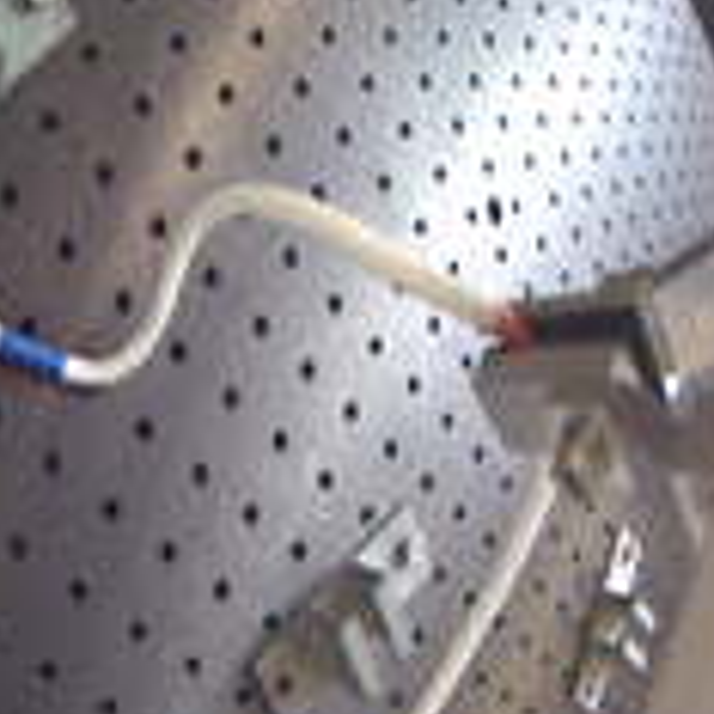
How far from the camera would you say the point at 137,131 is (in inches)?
8.72

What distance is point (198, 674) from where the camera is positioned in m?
0.23

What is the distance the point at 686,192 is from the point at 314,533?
37.9cm

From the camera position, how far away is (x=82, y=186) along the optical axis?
210 mm

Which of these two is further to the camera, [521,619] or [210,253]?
[521,619]

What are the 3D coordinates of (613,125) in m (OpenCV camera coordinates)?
(0.172, -0.118, 0.399)

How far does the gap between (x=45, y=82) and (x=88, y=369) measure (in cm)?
7.9

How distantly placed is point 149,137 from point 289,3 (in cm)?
7.9

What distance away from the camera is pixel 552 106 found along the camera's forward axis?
0.36 meters

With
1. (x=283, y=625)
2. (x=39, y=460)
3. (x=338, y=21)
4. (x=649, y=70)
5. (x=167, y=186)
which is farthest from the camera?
(x=649, y=70)

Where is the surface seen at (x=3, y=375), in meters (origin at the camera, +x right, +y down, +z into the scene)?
(-0.119, 0.004, 0.193)

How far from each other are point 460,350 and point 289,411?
3.82 inches

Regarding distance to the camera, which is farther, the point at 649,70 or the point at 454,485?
the point at 649,70

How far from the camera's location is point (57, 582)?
0.20 meters

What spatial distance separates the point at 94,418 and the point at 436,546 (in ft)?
0.55

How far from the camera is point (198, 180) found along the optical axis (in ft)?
0.77

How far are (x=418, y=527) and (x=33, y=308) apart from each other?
183 mm

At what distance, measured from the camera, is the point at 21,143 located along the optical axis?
197 millimetres

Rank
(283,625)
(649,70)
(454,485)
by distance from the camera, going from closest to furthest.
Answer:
1. (283,625)
2. (454,485)
3. (649,70)

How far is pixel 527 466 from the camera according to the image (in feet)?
1.12

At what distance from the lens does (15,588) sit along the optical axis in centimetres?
19.3

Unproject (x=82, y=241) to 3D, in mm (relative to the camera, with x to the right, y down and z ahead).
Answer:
(-96, -31, 210)

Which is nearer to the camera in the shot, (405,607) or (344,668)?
(344,668)
